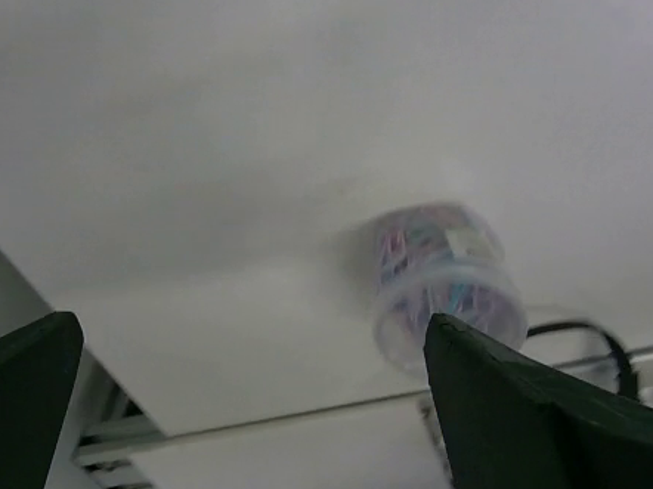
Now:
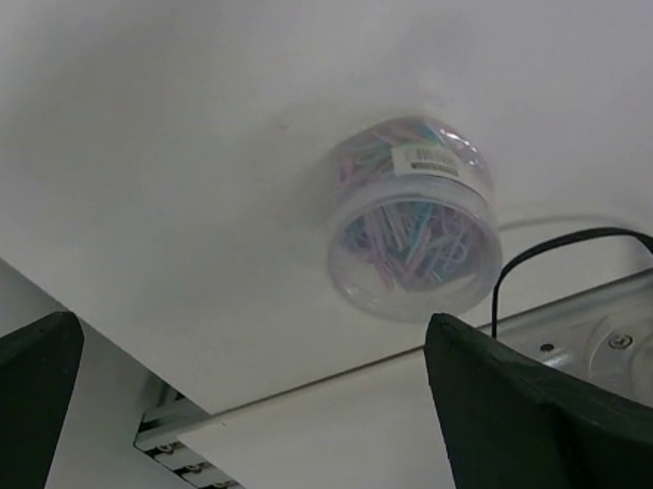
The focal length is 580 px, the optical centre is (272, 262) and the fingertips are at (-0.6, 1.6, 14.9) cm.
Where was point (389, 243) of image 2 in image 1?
[424, 308]
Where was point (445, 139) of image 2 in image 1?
[480, 227]
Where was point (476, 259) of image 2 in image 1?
[496, 331]
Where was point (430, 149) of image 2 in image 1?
[477, 238]
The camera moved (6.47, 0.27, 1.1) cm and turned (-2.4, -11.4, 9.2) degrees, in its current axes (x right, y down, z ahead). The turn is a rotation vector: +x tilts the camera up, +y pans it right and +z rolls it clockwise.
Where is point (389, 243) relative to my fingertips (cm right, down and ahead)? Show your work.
Same point in image 1: (424, 308)
Lens distortion: small
Corrected for the turn = (424, 308) rotated by (2.4, 11.4, -9.2) degrees = (559, 250)
Parallax in x = 559 - 389 = 170 px
Pixels from centre = 559 - 272 = 287 px
Depth = (focal length * move right - pixels from centre * move ahead) / parallax = (580 * 6.47 - 287 * 1.1) / 170 = (3752.6 - 315.7) / 170 = 3436.9 / 170 = 20.2 cm
Right of the camera = (x - centre x) * depth / focal length = (389 - 272) * 20.2 / 580 = 4.1 cm
Down from the camera = (y - centre y) * depth / focal length = (243 - 262) * 20.2 / 580 = -0.7 cm
Offset = (right, down, depth) - fingertips = (4.1, -0.7, 20.2) - (-0.6, 1.6, 14.9) = (4.7, -2.3, 5.3) cm
If I closed now, would that point be between the fingertips? no
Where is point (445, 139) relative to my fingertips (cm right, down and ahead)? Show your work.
Same point in image 1: (480, 227)
Lens distortion: small
Corrected for the turn = (480, 227) rotated by (2.4, 11.4, -9.2) degrees = (612, 152)
Parallax in x = 612 - 445 = 167 px
Pixels from centre = 612 - 272 = 340 px
Depth = (focal length * move right - pixels from centre * move ahead) / parallax = (580 * 6.47 - 340 * 1.1) / 167 = (3752.6 - 374) / 167 = 3378.6 / 167 = 20.2 cm
Right of the camera = (x - centre x) * depth / focal length = (445 - 272) * 20.2 / 580 = 6.0 cm
Down from the camera = (y - centre y) * depth / focal length = (139 - 262) * 20.2 / 580 = -4.3 cm
Offset = (right, down, depth) - fingertips = (6.0, -4.3, 20.2) - (-0.6, 1.6, 14.9) = (6.6, -5.9, 5.3) cm
If I closed now, would that point be between the fingertips? no
